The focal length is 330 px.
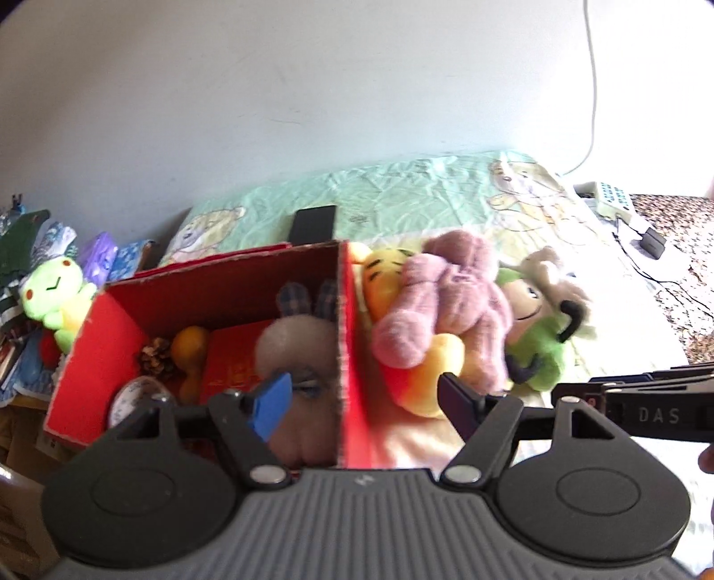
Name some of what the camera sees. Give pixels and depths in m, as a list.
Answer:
- red cardboard box (348,357): 0.212 m

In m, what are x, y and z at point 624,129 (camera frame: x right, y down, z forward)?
(0.651, -0.421, 0.556)

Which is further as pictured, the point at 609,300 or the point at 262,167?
the point at 262,167

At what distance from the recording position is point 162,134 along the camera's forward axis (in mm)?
536

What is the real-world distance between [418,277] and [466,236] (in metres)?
0.063

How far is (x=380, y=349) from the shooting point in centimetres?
21.5

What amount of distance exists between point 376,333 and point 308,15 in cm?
55.5

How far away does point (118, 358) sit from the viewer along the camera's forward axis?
30.9 cm

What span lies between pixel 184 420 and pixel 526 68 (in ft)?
2.419

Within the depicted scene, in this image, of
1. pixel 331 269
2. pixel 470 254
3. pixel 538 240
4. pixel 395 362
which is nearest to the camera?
pixel 395 362

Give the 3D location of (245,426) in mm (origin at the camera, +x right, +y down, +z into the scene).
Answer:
(-31, 34, 78)

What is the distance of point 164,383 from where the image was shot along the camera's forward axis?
0.337m

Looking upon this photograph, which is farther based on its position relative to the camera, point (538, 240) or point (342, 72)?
point (342, 72)

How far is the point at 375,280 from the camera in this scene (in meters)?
0.274

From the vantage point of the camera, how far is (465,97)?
0.544 metres

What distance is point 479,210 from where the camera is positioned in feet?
1.626

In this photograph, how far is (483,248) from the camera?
27.0cm

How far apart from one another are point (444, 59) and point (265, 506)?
2.190 ft
